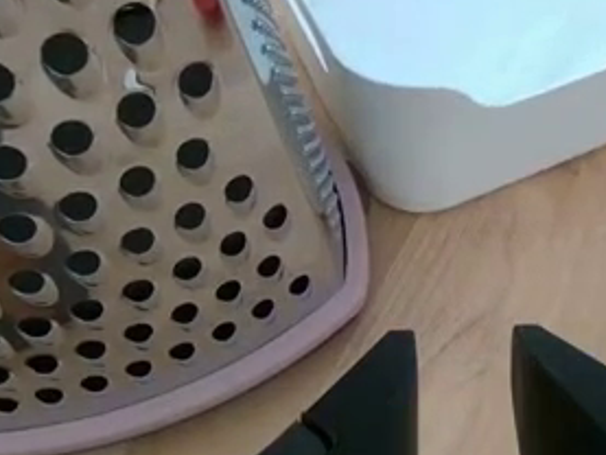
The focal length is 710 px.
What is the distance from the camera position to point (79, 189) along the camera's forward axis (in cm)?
14.5

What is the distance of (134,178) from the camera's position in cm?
14.9

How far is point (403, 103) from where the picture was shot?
20.5cm

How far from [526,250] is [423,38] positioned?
0.108 meters

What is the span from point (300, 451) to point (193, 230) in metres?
0.106

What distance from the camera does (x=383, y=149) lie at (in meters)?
0.233

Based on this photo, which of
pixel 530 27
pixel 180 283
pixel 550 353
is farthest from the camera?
pixel 530 27

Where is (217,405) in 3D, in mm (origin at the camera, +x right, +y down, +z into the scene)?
(-26, 55, 224)

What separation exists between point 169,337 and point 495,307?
110mm

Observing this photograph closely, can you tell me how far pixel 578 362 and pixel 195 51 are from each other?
0.087 metres

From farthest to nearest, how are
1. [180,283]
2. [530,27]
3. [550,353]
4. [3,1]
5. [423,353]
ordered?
[530,27]
[423,353]
[180,283]
[3,1]
[550,353]

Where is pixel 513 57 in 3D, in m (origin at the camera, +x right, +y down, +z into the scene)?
(0.089, -0.072, 0.290)

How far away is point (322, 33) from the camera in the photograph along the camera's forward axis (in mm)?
206

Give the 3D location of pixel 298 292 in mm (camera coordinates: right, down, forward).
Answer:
(-1, 19, 214)

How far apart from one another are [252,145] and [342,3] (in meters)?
0.180

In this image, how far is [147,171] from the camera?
0.149m

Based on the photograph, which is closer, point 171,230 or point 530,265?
point 171,230

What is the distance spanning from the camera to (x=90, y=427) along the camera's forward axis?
216 mm

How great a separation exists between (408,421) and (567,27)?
0.263m

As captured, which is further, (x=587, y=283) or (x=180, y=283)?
(x=587, y=283)

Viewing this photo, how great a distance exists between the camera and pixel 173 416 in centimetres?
22.0

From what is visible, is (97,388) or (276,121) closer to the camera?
(276,121)

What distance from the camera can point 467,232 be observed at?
0.257 metres
